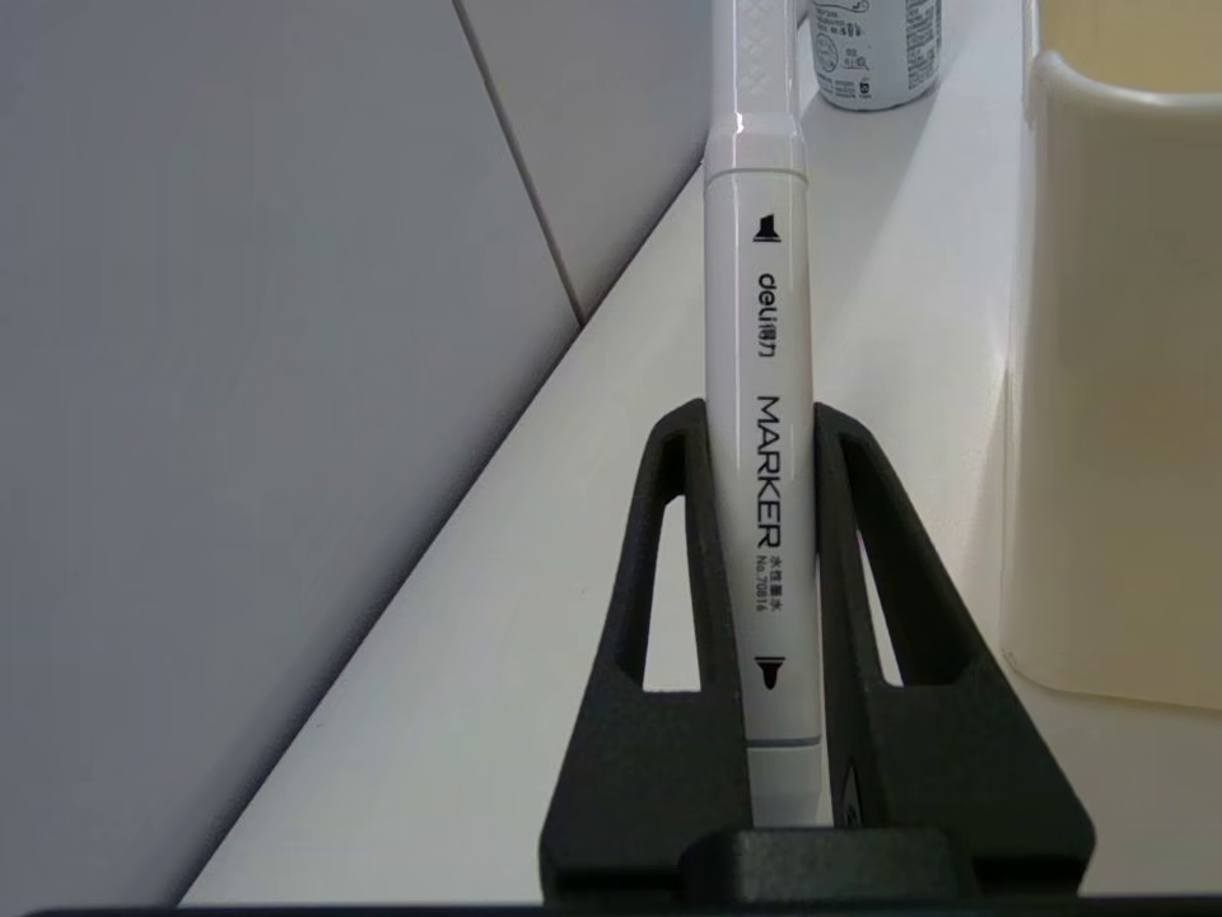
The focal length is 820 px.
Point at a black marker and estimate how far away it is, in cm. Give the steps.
Location: (761, 383)
Edge pixels: (706, 416), (814, 411)
Size in pixels = √((814 − 706)² + (416 − 411)²) = 108 px
True size ≈ 1.5 cm
Distance from the camera = focal length × true size / size in pixels = 820 × 1.5 / 108 = 11.4 cm
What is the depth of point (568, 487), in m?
0.238
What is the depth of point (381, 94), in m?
0.198
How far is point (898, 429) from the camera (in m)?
0.222
